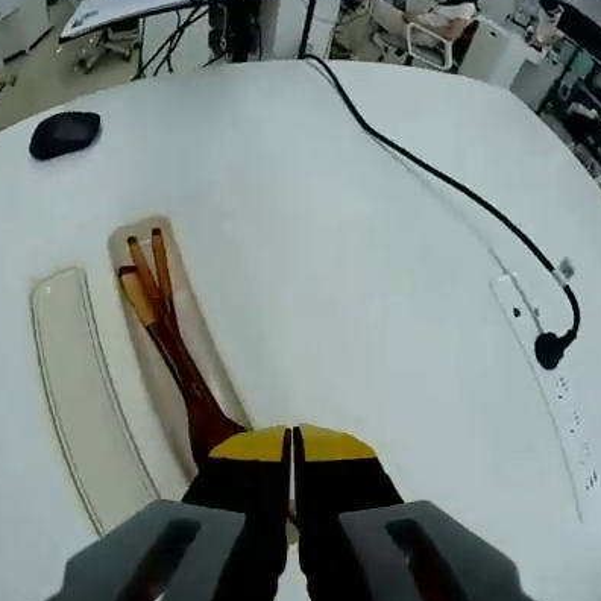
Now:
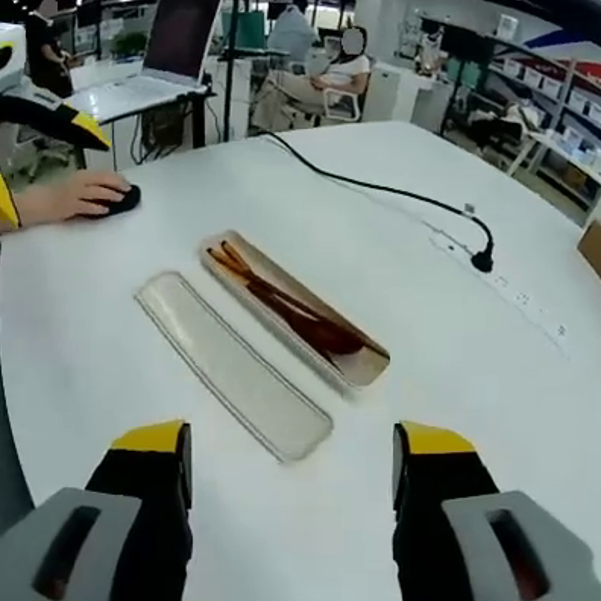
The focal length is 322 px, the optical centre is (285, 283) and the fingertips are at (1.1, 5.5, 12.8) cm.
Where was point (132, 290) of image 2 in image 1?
[30, 282]
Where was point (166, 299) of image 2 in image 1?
[55, 307]
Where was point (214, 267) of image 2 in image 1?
[123, 275]
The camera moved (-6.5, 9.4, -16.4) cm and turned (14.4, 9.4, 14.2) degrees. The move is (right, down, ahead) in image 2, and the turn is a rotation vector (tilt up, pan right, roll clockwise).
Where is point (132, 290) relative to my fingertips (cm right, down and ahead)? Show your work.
Same point in image 1: (30, 282)
Lens distortion: too large to triangulate
Estimated depth ≈ 32.2 cm
Right of the camera ≈ -16.6 cm
Down from the camera ≈ 0.7 cm
Offset = (right, down, depth) − fingertips = (-16.6, 0.7, 32.2) − (1.1, 5.5, 12.8) = (-17.7, -4.8, 19.4) cm
Between the fingers? no
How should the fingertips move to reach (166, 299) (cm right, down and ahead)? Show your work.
Same point in image 1: (55, 307)
Lens distortion: too large to triangulate
Estimated depth ≈ 31.7 cm
Right of the camera ≈ -12.3 cm
Down from the camera ≈ 1.7 cm
Offset = (right, down, depth) − fingertips = (-12.3, 1.7, 31.7) − (1.1, 5.5, 12.8) = (-13.4, -3.8, 18.9) cm
Between the fingers? no
